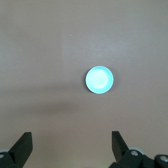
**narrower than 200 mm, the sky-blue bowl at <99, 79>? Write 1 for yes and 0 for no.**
1

